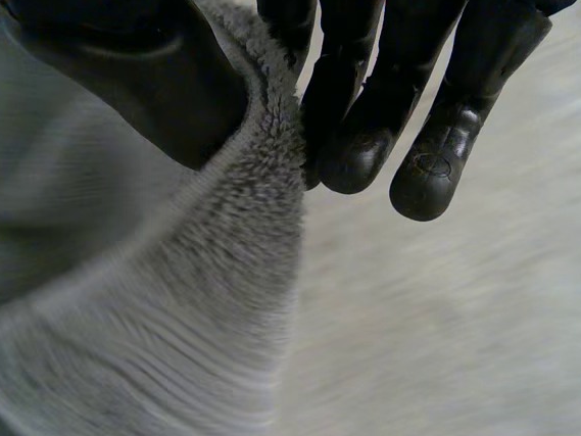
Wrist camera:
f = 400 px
I'd like the distance from the camera to the point at (x=353, y=292).
=> Approx. 56.0 centimeters.
Is the separation between the point at (x=317, y=291) and the camera under 30 centimeters?
=> No.
At what distance from the camera does the point at (x=352, y=328) appear?
=> Approx. 54.8 centimeters.
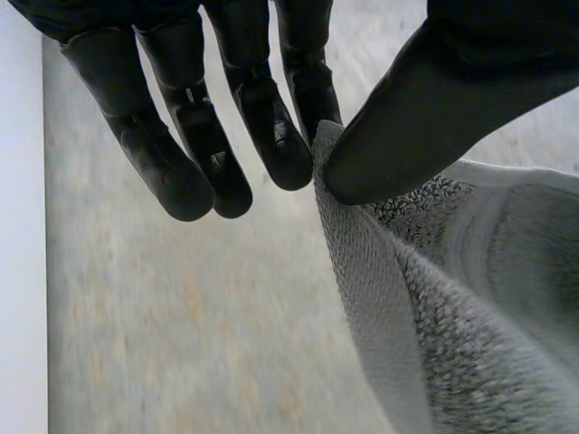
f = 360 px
I'd like the distance from the camera to the point at (x=242, y=325).
=> Approx. 53.0 centimeters.
Is the separation between the point at (x=536, y=138) and the camera under 100 centimeters?
=> Yes.
At what distance from the camera does the point at (x=222, y=268) appear?
=> Approx. 57.0 centimeters.
